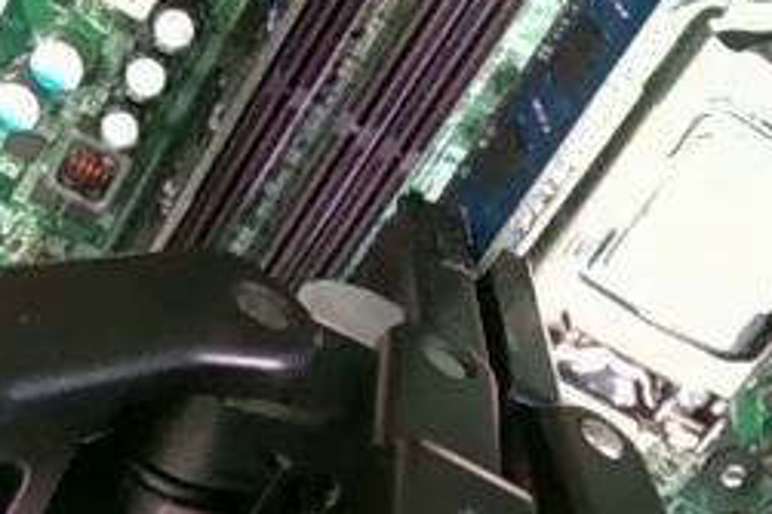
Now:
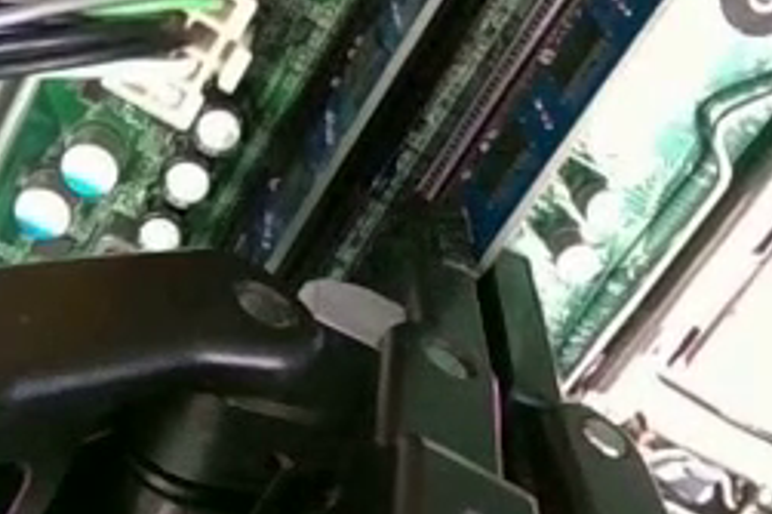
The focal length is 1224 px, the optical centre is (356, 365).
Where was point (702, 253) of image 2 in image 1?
[619, 157]
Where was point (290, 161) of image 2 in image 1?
[239, 58]
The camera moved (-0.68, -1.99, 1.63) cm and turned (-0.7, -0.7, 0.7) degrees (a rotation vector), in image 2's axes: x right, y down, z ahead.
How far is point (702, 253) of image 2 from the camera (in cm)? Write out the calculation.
Match in image 1: (619, 157)
Lens distortion: small
Corrected for the turn = (619, 157) rotated by (0.7, 0.7, -0.7) degrees = (633, 138)
Shift in y = 138 − 253 = -115 px
Pixels from centre = 138 − 365 = -227 px
Depth = (focal length × move down − pixels from centre × move ahead) ÷ shift = (1224 × (-1.99) − (-227) × 1.63) ÷ (-115) = (-2435.76 − (-370.01)) ÷ (-115) = -2065.75 ÷ (-115) = 18.0 cm
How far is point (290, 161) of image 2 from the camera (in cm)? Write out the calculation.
Match in image 1: (239, 58)
Lens distortion: small
Corrected for the turn = (239, 58) rotated by (0.7, 0.7, -0.7) degrees = (250, 44)
Shift in y = 44 − 161 = -117 px
Pixels from centre = 44 − 365 = -321 px
Depth = (focal length × move down − pixels from centre × move ahead) ÷ shift = (1224 × (-1.99) − (-321) × 1.63) ÷ (-117) = (-2435.76 − (-523.23)) ÷ (-117) = -1912.53 ÷ (-117) = 16.3 cm
